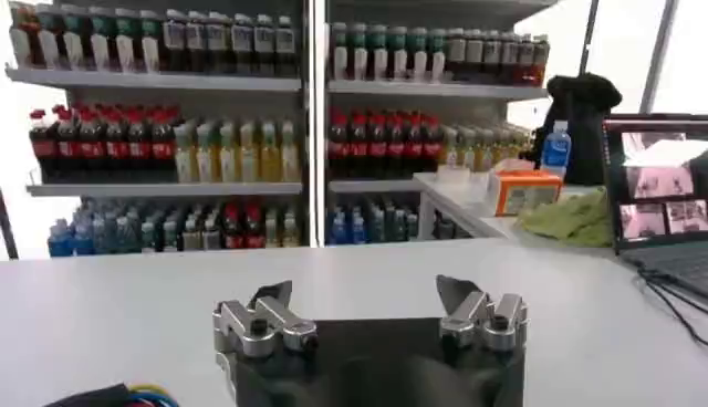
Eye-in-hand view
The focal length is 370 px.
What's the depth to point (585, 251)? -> 2.1 ft
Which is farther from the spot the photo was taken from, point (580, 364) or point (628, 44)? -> Point (628, 44)
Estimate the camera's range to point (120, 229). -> 4.2 ft
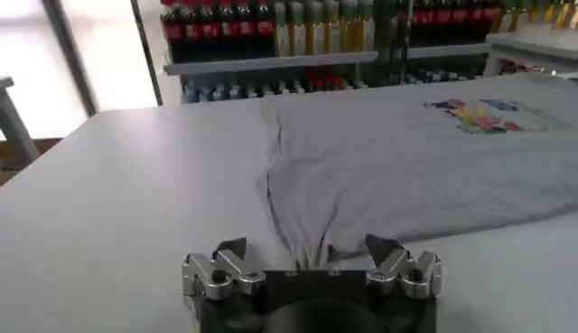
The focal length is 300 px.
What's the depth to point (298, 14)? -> 3.9 ft
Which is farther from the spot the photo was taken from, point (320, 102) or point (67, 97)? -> Point (67, 97)
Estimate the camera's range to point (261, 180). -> 1.0 ft
